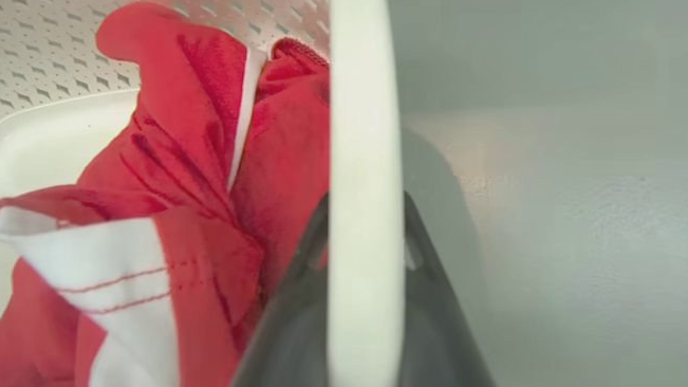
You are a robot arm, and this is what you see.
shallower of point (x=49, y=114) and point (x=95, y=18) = point (x=95, y=18)
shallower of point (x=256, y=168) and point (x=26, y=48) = point (x=256, y=168)
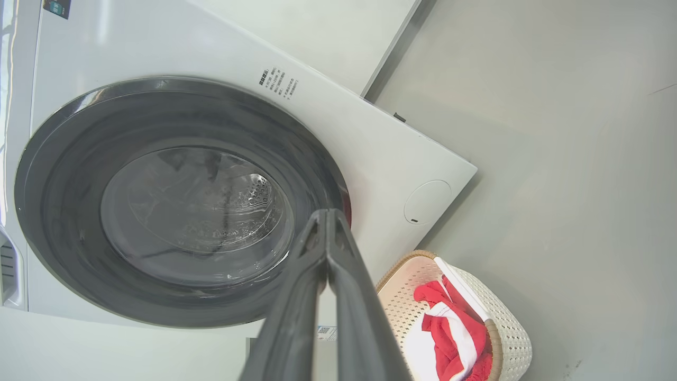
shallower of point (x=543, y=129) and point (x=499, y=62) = point (x=543, y=129)
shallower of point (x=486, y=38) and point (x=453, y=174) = point (x=453, y=174)
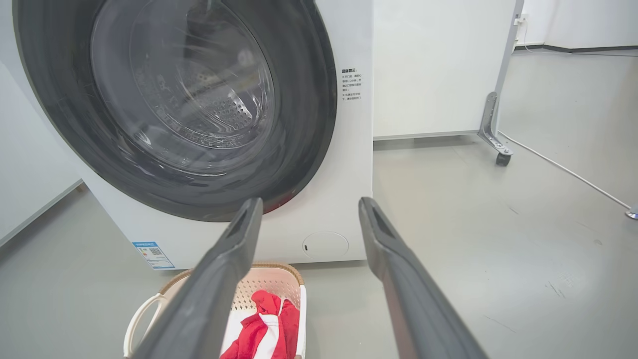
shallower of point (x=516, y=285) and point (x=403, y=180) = point (x=516, y=285)
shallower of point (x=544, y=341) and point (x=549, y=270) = point (x=544, y=341)
